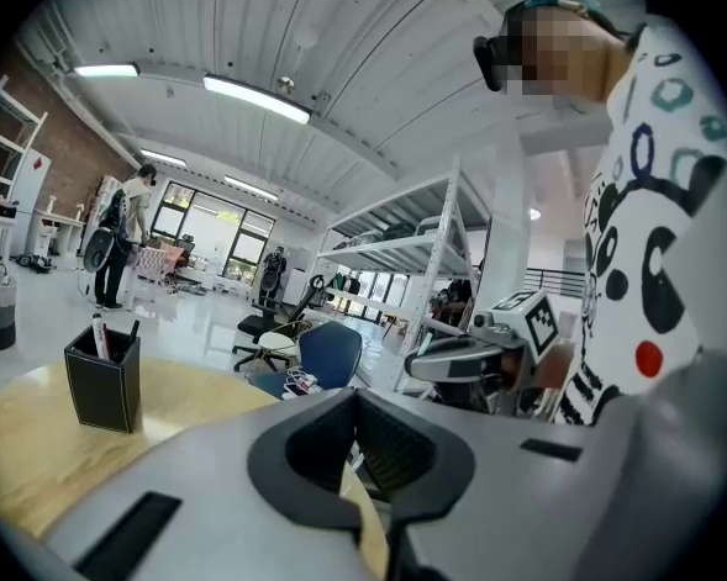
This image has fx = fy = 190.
Q1. Looking at this photo, would you say the point at x=438, y=237 is nearer to the camera than the point at x=328, y=135?
A1. yes

Q2. Give me the range from the camera to the point at x=372, y=173.
A2. roughly 2.71 meters

Q3. the camera and the point at x=377, y=252 less than 1.2 meters apart?
A3. no

Q4. What's the depth of the point at x=400, y=140 in this frame?
A4. roughly 1.89 meters

Q5. Please tell me the depth of the point at x=226, y=405 as seen from the camera.
A5. roughly 0.29 meters

Q6. How far from the camera would you say the point at x=193, y=181 is?
A6. roughly 3.53 meters

Q7. In the actual world, the point at x=372, y=173 is how far from the point at x=226, y=405?
A7. roughly 3.24 meters

